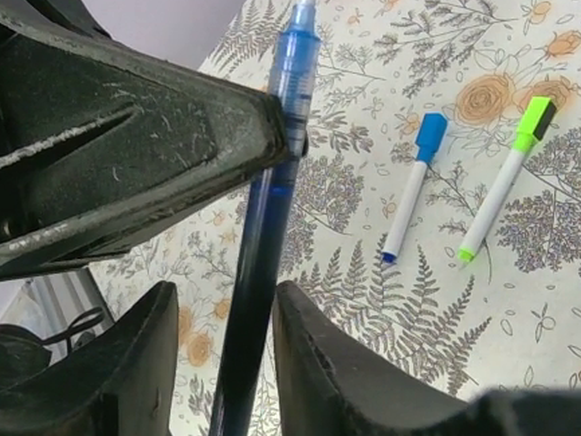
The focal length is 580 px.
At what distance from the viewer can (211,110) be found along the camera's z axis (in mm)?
124

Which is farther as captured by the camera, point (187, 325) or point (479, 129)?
point (187, 325)

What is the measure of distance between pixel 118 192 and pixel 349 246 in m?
0.298

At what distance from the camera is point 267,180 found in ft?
0.427

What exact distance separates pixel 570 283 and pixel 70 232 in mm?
270

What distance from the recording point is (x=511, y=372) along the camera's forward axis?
0.314 m

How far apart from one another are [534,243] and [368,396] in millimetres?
288

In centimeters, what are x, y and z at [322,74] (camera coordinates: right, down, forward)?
(2.7, -12.8, 52.5)

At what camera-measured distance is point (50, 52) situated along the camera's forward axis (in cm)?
14.1

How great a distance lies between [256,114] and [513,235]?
26.4cm

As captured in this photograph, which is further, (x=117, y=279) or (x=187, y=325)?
(x=117, y=279)

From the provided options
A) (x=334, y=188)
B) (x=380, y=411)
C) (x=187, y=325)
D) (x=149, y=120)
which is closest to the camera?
(x=380, y=411)

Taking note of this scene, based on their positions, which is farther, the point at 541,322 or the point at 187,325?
the point at 187,325

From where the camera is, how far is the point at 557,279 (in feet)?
1.051

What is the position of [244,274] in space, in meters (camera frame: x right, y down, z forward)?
(-0.011, 0.013, 0.134)

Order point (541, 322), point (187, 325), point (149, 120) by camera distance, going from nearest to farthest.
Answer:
point (149, 120) → point (541, 322) → point (187, 325)

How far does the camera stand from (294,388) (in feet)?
0.322

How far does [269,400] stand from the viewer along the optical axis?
40.4cm

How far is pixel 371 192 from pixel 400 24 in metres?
0.154

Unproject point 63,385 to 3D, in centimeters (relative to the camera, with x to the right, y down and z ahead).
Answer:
(-3.2, 2.4, 7.8)

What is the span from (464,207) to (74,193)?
286 mm

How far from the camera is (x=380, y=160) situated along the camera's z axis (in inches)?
17.18

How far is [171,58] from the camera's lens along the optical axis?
28.67 inches
